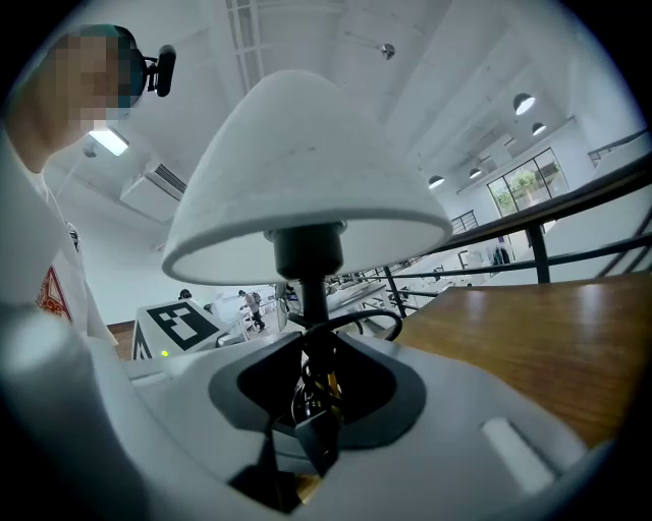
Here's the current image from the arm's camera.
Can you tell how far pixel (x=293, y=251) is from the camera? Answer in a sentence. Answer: That's 10.0 cm.
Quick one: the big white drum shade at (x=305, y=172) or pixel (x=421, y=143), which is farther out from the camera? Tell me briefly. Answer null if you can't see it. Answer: Looks like pixel (x=421, y=143).
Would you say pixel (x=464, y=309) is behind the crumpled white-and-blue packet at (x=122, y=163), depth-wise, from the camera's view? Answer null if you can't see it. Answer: null
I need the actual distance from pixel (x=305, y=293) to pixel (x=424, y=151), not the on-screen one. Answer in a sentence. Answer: My estimate is 568.4 cm.
